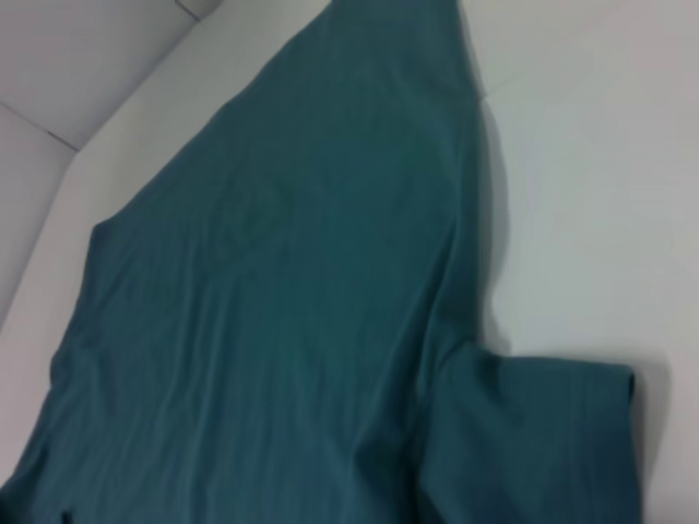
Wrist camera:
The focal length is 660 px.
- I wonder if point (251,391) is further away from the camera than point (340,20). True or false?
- false
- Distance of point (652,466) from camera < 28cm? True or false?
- true
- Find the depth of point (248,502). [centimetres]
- 35.0cm
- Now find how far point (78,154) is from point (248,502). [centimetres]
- 98.0cm
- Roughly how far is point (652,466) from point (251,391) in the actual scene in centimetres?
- 24.4cm
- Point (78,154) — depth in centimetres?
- 117.0cm
